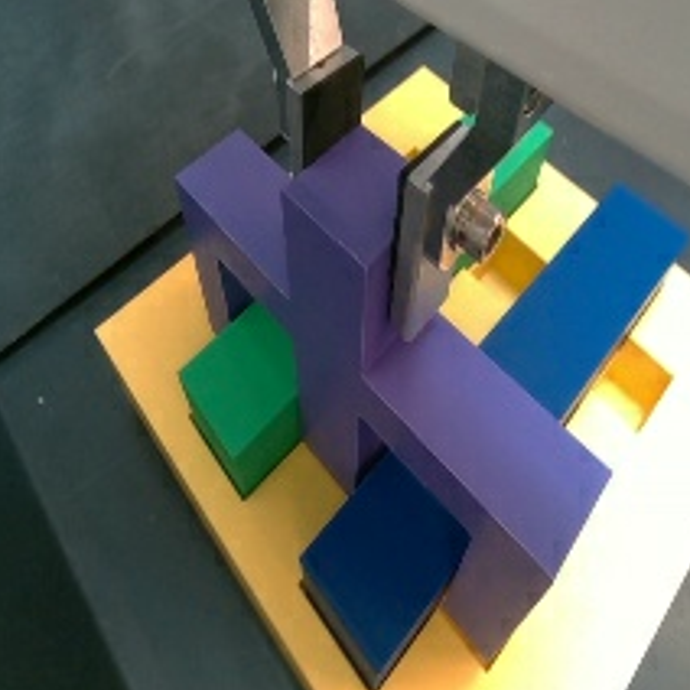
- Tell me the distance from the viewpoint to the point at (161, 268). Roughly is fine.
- 32 cm
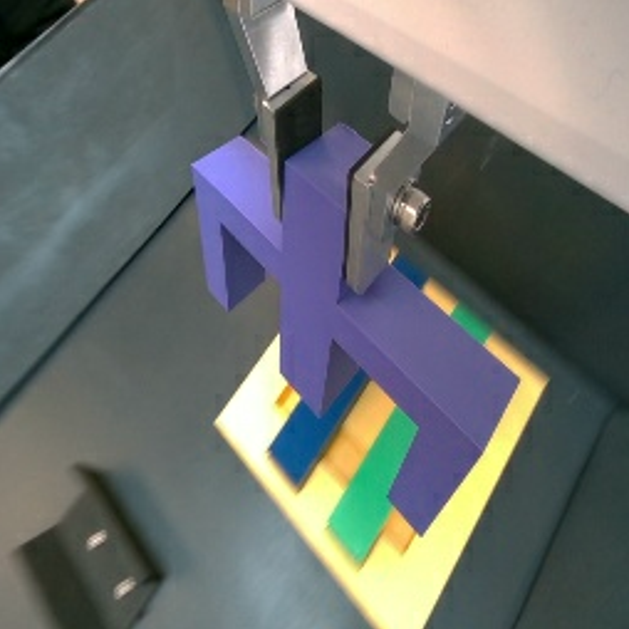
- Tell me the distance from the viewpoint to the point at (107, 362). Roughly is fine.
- 47 cm
